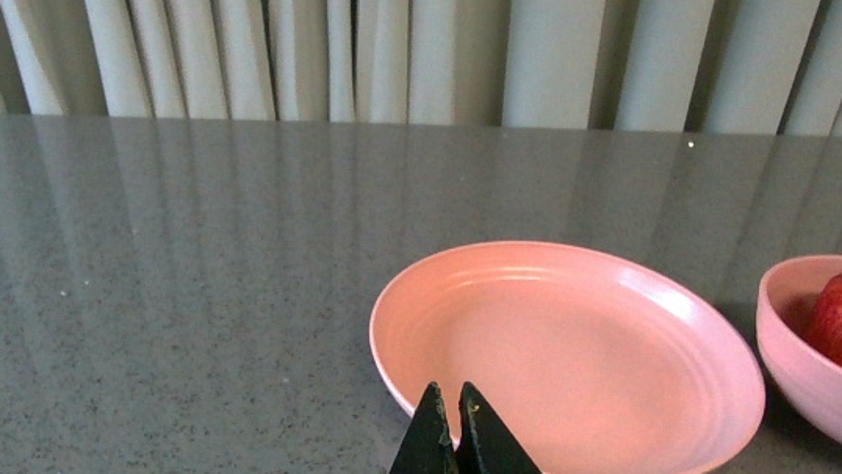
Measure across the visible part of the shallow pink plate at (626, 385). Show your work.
Actual size ≈ 19.1 cm
Edges: (393, 280), (744, 446)
Size in pixels = √((744 - 393)² + (446 - 280)²) = 388 px
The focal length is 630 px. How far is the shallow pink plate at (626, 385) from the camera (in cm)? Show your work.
Distance from the camera = focal length × actual size / size in pixels = 630 × 19.1 / 388 = 31.0 cm
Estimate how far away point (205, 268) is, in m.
0.431
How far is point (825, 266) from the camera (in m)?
0.344
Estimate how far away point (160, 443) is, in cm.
29.3
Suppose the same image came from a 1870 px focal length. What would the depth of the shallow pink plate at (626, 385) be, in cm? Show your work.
Distance from the camera = focal length × actual size / size in pixels = 1870 × 19.1 / 388 = 92.1 cm
